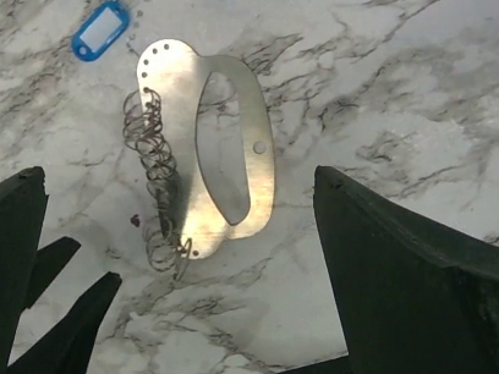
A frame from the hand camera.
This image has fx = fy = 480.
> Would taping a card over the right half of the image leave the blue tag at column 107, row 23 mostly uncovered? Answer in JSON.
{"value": "yes"}
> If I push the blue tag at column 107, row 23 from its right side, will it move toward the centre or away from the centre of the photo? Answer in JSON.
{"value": "away from the centre"}
